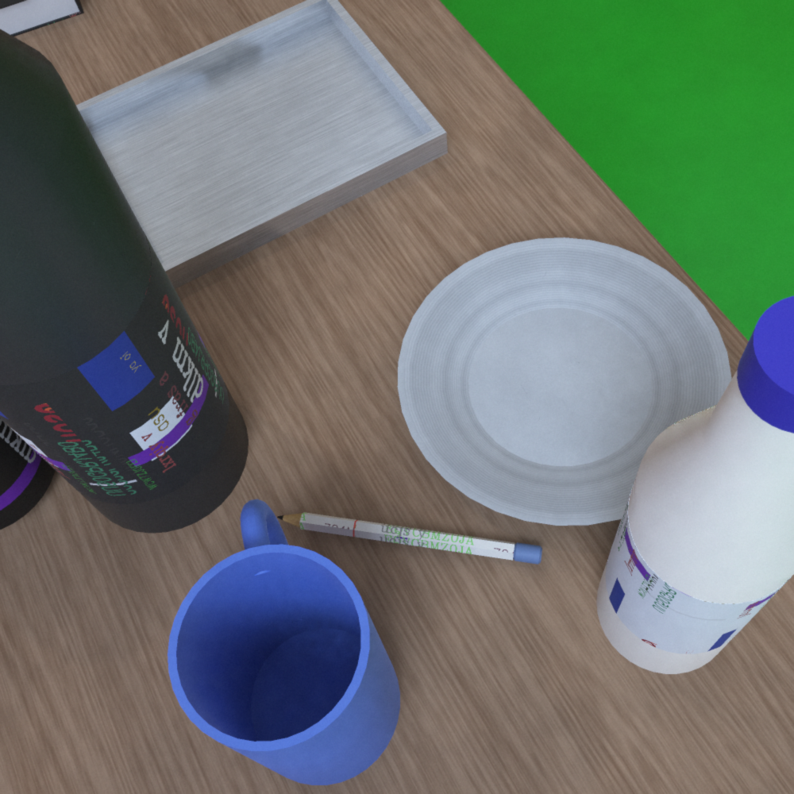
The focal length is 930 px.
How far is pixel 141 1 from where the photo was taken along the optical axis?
2.144ft

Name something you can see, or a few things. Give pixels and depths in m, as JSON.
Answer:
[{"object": "pencil", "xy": [416, 537], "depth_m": 0.441}, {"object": "tray", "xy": [259, 136], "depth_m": 0.578}]

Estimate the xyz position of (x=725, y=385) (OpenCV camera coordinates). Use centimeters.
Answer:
(16.0, -0.6, 45.2)

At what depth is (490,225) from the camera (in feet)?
1.75

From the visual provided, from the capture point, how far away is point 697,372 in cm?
46.1

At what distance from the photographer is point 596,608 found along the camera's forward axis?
0.42 meters

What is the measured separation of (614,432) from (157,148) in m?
0.33

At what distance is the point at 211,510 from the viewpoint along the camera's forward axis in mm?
464

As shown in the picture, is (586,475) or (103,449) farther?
(586,475)

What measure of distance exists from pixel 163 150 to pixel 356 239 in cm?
14.5

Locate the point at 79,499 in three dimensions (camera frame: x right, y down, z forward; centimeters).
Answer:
(-16.3, 5.3, 47.6)

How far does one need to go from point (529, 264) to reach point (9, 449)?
279mm

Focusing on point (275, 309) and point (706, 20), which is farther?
point (706, 20)

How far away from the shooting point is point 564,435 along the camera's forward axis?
1.518ft

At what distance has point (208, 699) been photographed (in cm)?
34.4

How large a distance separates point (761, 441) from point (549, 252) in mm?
278

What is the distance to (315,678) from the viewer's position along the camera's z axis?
1.372 ft

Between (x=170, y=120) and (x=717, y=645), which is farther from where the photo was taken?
(x=170, y=120)
